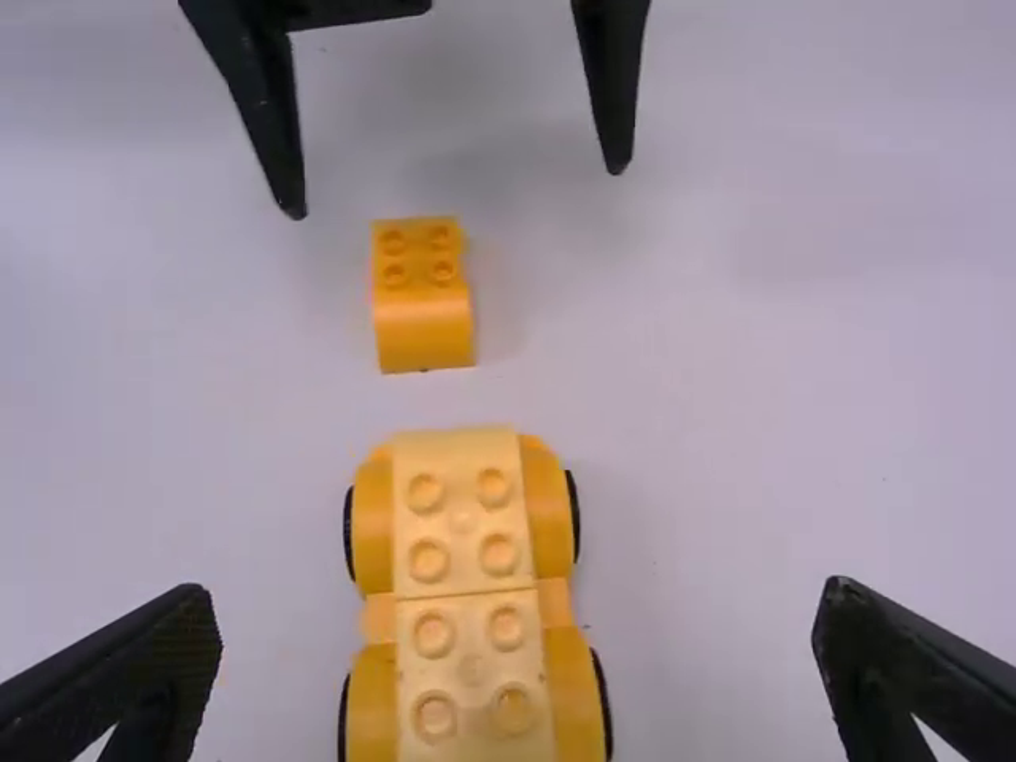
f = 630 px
Would the camera flash's light be weaker by the time it reached the car than at the block at pixel (424, 304)? Answer: No
If a depth cutoff kept only the closer of the car and the block at pixel (424, 304), would the car be kept? Answer: Yes
In a coordinate system for this image where y increases upward, would the block at pixel (424, 304) get a lower y value than the car? Answer: No
Reading the image line by line, starting at the top like a page of text, which of the block at pixel (424, 304) or the car comes later? Answer: The car
